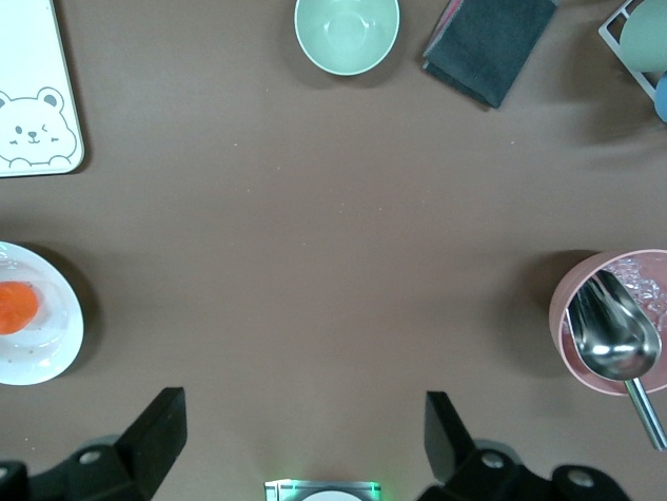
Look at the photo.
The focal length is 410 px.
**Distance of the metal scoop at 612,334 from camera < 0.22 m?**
No

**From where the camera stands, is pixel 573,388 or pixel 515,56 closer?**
Pixel 515,56

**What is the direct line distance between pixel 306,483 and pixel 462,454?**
0.674 m

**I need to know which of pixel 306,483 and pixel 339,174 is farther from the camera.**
Pixel 306,483

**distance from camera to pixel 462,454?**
0.112 m

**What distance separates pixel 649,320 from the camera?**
0.520 m

